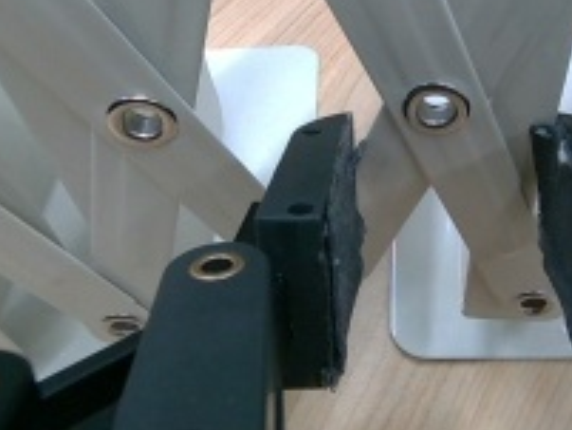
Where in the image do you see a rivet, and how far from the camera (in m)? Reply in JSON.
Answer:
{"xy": [436, 106], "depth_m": 0.092}

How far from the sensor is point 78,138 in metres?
0.10

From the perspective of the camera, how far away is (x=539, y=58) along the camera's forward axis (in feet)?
0.30

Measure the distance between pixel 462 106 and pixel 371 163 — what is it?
0.064 feet

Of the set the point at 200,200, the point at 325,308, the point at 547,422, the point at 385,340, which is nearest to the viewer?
the point at 325,308

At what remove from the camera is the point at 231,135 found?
0.23m

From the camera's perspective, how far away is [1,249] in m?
0.12

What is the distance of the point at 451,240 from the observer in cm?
18.5

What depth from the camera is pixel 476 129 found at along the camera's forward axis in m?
0.10

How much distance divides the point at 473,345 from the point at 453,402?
0.02m

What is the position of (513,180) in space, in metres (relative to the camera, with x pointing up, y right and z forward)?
(0.006, 0.039, 0.102)

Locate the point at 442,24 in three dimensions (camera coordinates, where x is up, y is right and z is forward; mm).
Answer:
(27, 22, 83)

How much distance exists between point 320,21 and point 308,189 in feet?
0.64

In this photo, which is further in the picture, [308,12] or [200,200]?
[308,12]

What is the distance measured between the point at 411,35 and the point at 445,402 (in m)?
0.10

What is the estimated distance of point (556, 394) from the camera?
0.15 metres

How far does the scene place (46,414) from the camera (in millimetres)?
69

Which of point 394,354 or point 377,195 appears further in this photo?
point 394,354
